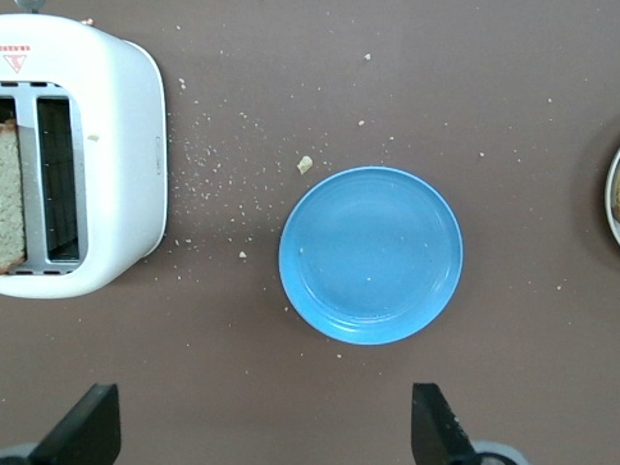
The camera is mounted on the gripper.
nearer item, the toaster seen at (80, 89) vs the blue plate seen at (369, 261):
toaster
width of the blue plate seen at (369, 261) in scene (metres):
0.197
